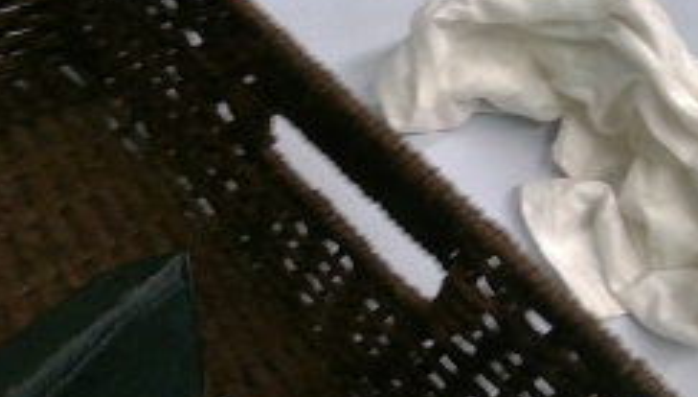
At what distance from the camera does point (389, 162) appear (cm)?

around 17.1 cm

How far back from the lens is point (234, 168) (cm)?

around 24.3 cm

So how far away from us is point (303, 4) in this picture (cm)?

around 41.3 cm

